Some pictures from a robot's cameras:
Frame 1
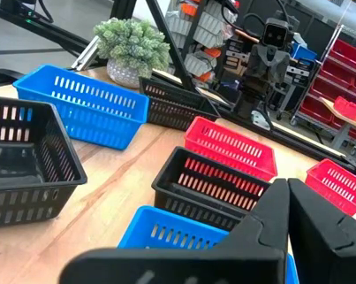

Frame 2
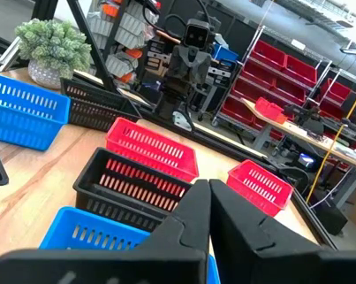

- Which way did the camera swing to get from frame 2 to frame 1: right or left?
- left
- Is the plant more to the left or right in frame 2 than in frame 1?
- left
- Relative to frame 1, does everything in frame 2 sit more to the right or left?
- left
